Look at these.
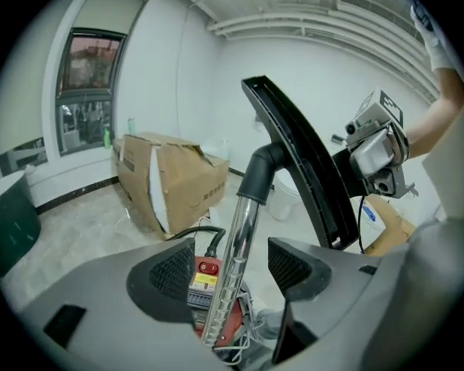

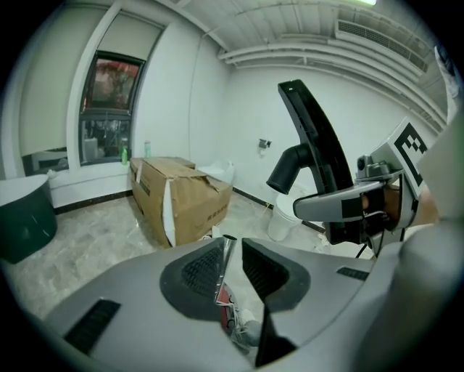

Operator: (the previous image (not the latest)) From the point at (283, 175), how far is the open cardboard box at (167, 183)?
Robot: About 105.1 centimeters apart.
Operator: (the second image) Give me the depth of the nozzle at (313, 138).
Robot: About 12.5 centimeters from the camera.
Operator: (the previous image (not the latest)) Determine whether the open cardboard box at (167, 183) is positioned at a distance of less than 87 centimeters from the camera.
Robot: Yes
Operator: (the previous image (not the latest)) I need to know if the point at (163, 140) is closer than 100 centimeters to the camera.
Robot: Yes
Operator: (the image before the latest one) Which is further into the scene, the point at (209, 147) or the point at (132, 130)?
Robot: The point at (209, 147) is the farther one.
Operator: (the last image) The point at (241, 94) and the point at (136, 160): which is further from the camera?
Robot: The point at (241, 94), it's more distant.
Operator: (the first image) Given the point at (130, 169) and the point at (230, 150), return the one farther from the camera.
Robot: The point at (230, 150), it's more distant.
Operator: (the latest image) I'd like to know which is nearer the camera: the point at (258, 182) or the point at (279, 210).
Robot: The point at (279, 210), it seems.
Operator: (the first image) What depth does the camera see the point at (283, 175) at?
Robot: 112.2 centimeters or so.
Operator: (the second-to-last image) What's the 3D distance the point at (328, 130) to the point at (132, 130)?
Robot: Approximately 235.6 centimeters.
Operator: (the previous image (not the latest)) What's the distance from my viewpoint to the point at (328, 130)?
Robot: Depth: 116.3 centimeters.
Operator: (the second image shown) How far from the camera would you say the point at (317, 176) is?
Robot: I'd say 12.1 centimeters.
